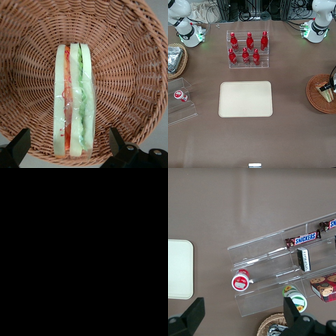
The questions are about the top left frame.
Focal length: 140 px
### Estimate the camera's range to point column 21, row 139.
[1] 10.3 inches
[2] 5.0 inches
2

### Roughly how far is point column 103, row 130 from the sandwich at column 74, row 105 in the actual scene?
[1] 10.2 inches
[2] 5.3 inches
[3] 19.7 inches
2

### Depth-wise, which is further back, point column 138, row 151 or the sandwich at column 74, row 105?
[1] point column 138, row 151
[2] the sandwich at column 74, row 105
2

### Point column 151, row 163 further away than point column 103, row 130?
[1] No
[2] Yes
1

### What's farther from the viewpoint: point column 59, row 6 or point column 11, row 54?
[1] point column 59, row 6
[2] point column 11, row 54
2

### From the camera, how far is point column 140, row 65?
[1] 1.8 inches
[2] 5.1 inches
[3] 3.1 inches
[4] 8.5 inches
4

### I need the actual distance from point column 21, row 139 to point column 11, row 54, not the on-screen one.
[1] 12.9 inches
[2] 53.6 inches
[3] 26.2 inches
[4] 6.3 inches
4

